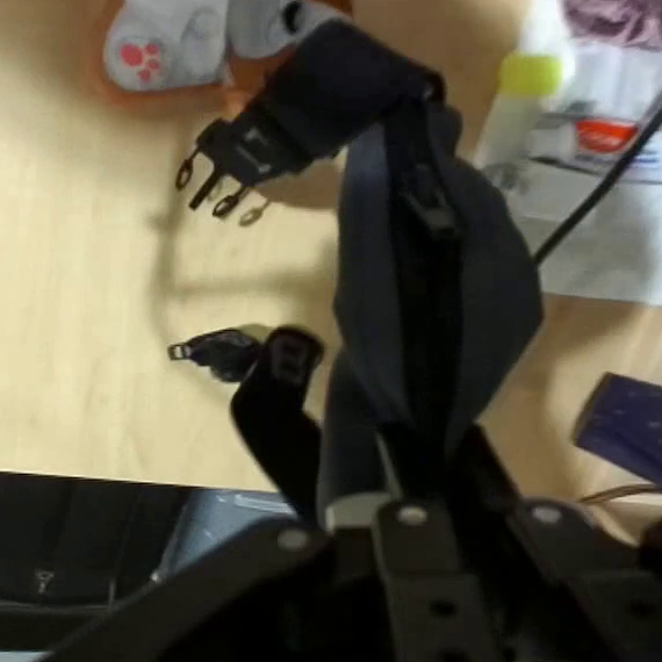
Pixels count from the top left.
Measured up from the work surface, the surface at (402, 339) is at 33 centimetres.
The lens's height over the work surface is 47 centimetres.
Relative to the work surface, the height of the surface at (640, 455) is 7 centimetres.
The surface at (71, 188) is 0 centimetres above the work surface.
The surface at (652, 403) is 2 centimetres above the work surface.
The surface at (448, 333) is 34 centimetres above the work surface.
